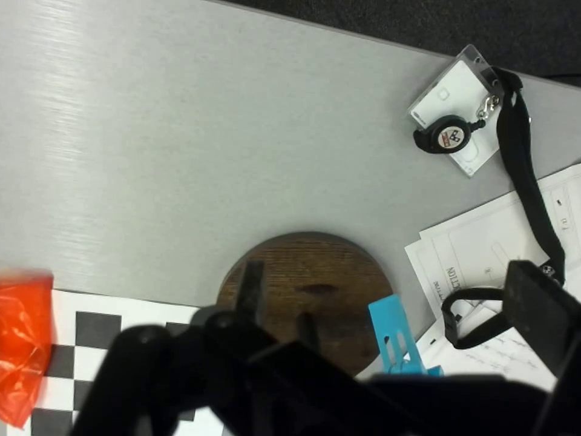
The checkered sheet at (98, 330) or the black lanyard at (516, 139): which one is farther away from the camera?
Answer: Between the checkered sheet at (98, 330) and the black lanyard at (516, 139), the one lying at greater depth is the checkered sheet.
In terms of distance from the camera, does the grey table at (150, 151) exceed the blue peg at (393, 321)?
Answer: yep
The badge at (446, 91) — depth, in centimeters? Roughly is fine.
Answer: In camera coordinates, the badge at (446, 91) has a depth of 34 centimeters.
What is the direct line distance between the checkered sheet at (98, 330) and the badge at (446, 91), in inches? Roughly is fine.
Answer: Going straight from the checkered sheet at (98, 330) to the badge at (446, 91) covers 15 inches.
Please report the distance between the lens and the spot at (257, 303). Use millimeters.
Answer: From the lens, the spot at (257, 303) is about 130 millimeters away.
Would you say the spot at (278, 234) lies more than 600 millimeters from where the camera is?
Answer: nope
